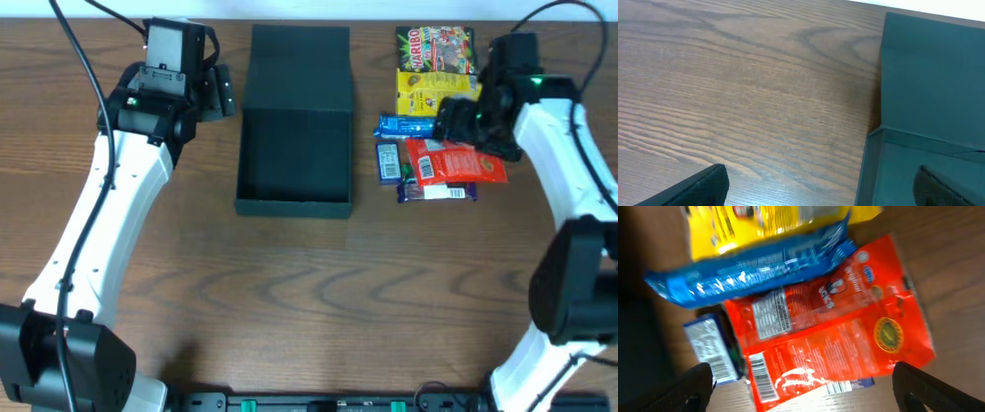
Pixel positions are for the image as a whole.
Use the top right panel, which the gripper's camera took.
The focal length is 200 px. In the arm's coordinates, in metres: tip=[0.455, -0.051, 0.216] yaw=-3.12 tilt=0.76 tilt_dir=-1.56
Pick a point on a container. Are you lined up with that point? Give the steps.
Container: pixel (942, 85)
Going straight down, the gripper lands at: (816, 169)
Offset right in the picture ≈ 0.191 m
Offset up in the picture ≈ 0.124 m
Picture right, in the arm's axes = (cos(yaw), sin(yaw)) = (cos(-3.12), sin(-3.12)) = (-1.000, -0.022)
Picture up, in the arm's axes = (-sin(yaw), cos(yaw)) = (0.022, -1.000)
Move = offset right × picture right + offset up × picture up = 0.191 × (-1.000, -0.022) + 0.124 × (0.022, -1.000) = (-0.188, -0.128) m
Goal = tip + move = (0.455, -0.051) + (-0.188, -0.128) = (0.267, -0.179) m
Distance to move = √((-0.188)² + (-0.128)²) = 0.227 m
Lined up (within 0.02 m)? 0.227 ≥ 0.02, so no
